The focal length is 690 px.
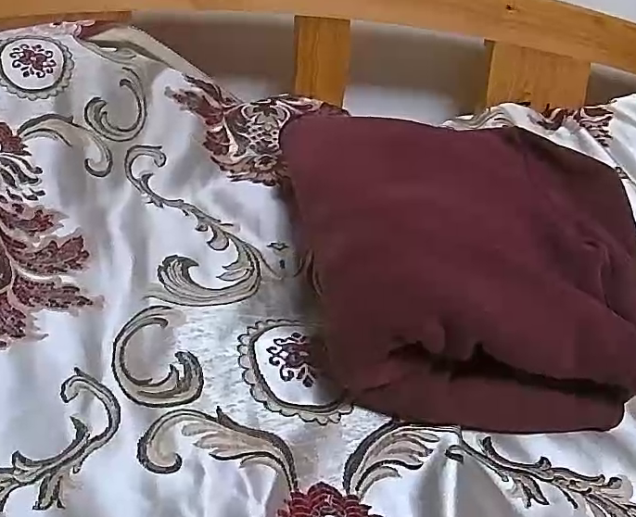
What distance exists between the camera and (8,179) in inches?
15.24

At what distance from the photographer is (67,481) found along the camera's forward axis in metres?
0.258

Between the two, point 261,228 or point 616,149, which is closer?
point 261,228

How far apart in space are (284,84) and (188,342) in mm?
351

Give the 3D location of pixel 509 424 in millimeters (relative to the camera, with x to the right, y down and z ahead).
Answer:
(100, 80, 339)

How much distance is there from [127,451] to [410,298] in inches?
5.56

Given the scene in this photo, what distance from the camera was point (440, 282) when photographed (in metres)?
0.316

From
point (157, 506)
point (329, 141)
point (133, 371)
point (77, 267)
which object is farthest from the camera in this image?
point (329, 141)

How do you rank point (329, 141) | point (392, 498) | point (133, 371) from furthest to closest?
point (329, 141)
point (133, 371)
point (392, 498)

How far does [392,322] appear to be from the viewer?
30.5 centimetres

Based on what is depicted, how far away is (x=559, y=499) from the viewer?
312 millimetres

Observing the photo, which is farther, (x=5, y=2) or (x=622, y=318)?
(x=5, y=2)

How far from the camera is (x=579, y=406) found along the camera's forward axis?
13.72 inches

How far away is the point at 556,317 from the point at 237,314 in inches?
6.57

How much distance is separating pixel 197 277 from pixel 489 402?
0.175 meters

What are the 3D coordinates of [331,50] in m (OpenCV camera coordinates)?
(0.018, -0.189, 0.611)

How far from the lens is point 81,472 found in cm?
26.4

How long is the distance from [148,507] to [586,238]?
0.955ft

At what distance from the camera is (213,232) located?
436 mm

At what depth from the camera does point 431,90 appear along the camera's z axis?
0.677 metres

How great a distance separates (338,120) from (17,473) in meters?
0.329

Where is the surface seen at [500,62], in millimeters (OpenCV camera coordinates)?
(182, -196, 651)

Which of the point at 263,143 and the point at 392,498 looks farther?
the point at 263,143
